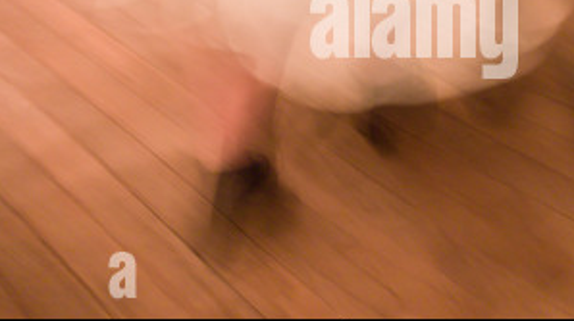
From the viewpoint of this photo, the surface at (62, 268) is two hundred fourteen centimetres away.
A string stretched from the dark shoe seen at (241, 183) to the surface at (56, 6) would measure seventy-five centimetres.
From where the picture was taken, the dark shoe seen at (241, 183) is about two hundred twenty-nine centimetres away.
